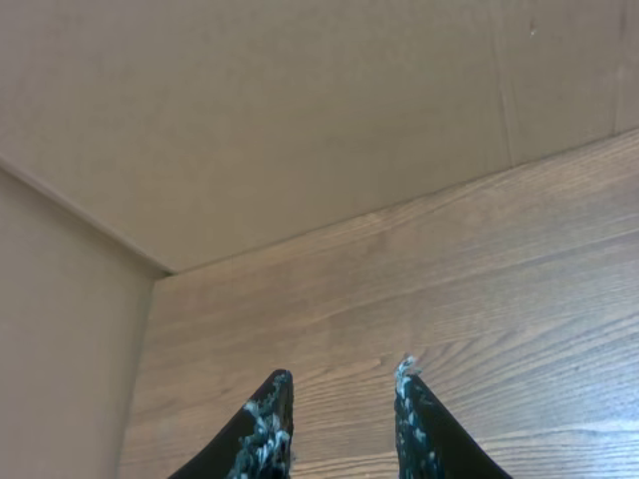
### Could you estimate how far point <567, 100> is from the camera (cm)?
56.1 cm

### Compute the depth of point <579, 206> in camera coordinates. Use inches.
22.8 in

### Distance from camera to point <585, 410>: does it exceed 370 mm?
Yes

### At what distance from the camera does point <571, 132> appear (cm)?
60.6 cm

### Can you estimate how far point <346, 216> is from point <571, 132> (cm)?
37.6 cm

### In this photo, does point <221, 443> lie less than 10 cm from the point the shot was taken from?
Yes

